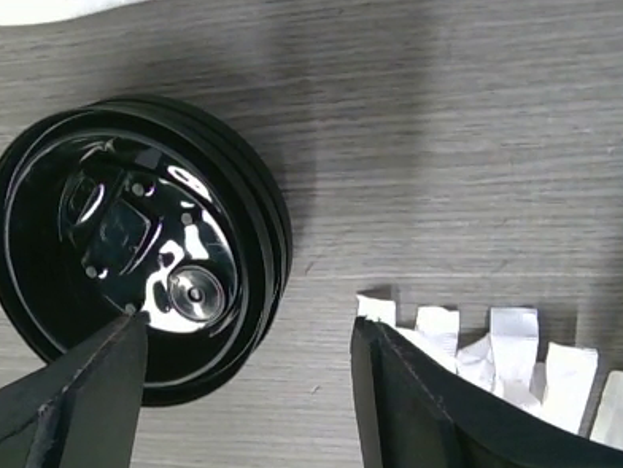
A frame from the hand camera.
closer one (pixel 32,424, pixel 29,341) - pixel 32,424
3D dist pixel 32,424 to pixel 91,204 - 11 cm
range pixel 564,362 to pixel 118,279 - 14 cm
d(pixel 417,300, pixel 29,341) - 13 cm
